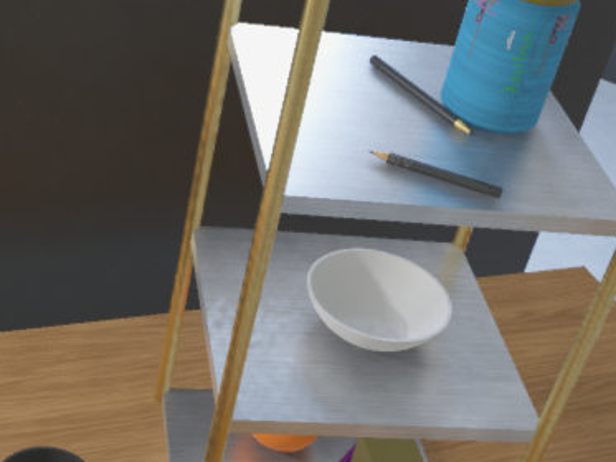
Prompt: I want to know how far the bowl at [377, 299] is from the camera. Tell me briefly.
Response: 1069 millimeters, roughly.

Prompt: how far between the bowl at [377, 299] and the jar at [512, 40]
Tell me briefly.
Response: It comes to 293 millimeters.

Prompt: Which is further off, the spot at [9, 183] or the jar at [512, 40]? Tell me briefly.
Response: The spot at [9, 183], by depth.

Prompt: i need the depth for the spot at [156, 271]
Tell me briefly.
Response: It's about 1464 millimeters away.

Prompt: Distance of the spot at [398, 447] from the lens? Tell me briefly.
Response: About 1154 millimeters from the camera.

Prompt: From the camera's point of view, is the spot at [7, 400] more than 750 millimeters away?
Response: yes

